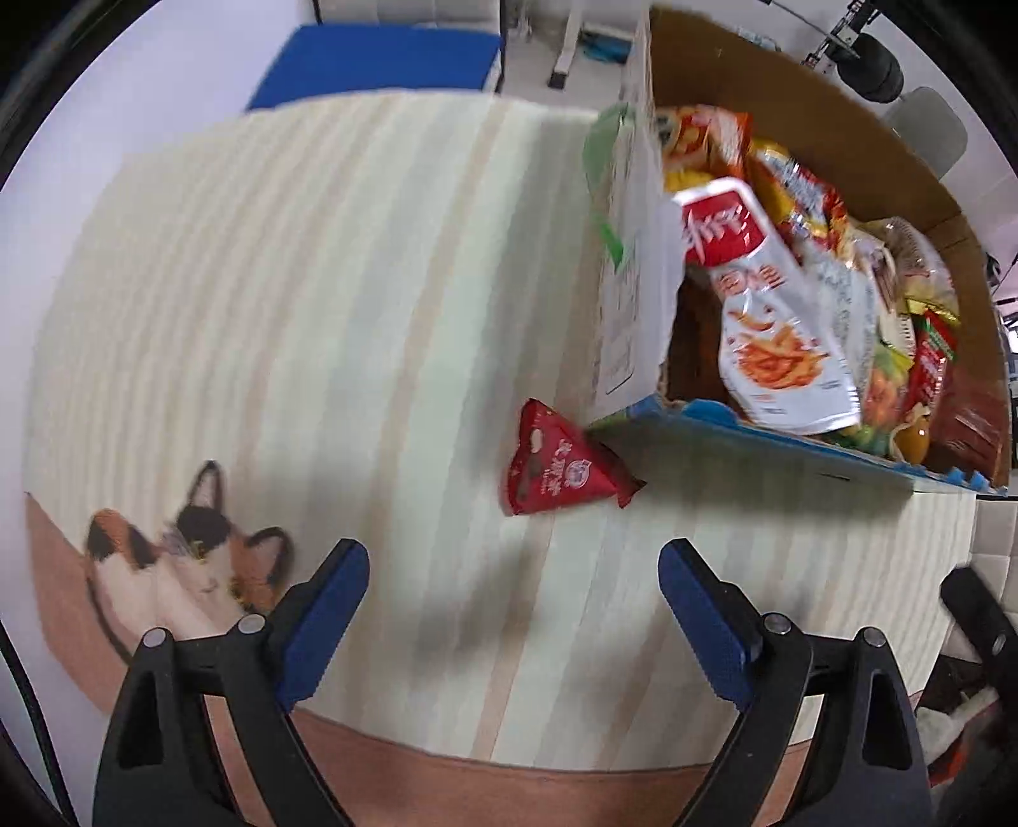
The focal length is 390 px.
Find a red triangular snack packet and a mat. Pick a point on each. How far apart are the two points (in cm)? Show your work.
Red triangular snack packet: pixel (560, 465), depth ≈ 19.1 cm
Mat: pixel (319, 319), depth ≈ 20.8 cm
Difference in the image plane ≈ 16.3 cm
Depth difference = 20.8 - 19.1 = 1.7 cm
Straight-line distance = sqrt(difference in the image plane^2 + depth difference^2) = sqrt(16.3^2 + 1.7^2) = 16.4 cm
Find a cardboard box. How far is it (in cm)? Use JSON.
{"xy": [643, 268], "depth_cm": 11.1}
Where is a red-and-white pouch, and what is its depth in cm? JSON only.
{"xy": [777, 319], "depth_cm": 13.8}
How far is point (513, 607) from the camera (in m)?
0.196
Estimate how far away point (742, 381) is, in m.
0.130
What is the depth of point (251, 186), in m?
0.217
